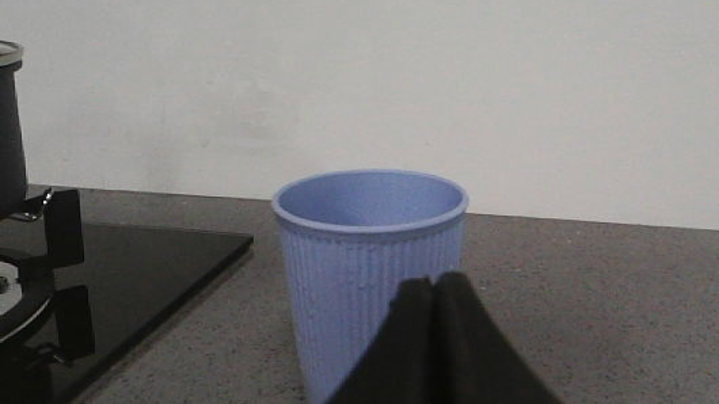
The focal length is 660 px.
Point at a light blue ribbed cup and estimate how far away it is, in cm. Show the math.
Pixel: (369, 282)
Edge pixels: (290, 298), (456, 269)
Span in pixels = sqrt((456 - 290)**2 + (298 - 269)**2) = 169 px
Physical span ~ 6.8 cm
Distance from the camera = focal length * physical span / span in pixels = 660 * 6.8 / 169 = 26.6 cm
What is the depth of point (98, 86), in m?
0.612
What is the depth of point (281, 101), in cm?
59.1
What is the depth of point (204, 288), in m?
0.435
